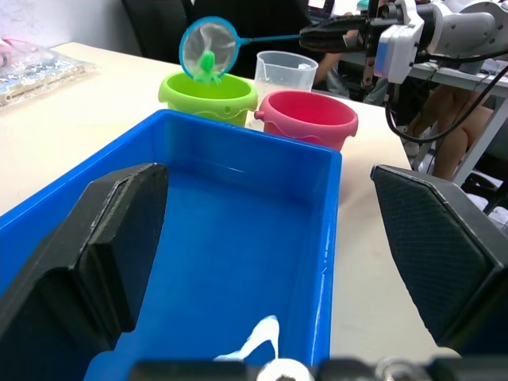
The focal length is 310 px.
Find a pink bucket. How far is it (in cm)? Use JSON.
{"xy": [327, 114], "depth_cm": 36.7}
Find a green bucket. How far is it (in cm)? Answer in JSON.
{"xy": [225, 102], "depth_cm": 33.5}
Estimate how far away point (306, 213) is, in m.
0.32
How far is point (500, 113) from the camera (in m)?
1.16
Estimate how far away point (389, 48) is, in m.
0.28
